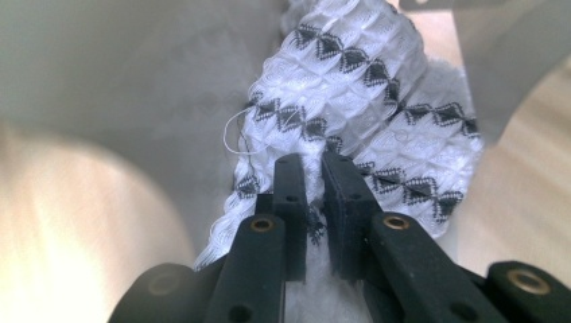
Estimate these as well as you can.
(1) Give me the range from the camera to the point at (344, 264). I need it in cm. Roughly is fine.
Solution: 8 centimetres
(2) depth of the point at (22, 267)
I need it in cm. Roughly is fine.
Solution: 13 centimetres
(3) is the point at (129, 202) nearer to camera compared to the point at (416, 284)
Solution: no
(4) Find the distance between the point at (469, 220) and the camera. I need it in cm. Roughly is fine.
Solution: 11 centimetres
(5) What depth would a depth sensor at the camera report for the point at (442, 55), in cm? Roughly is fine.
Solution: 15 centimetres
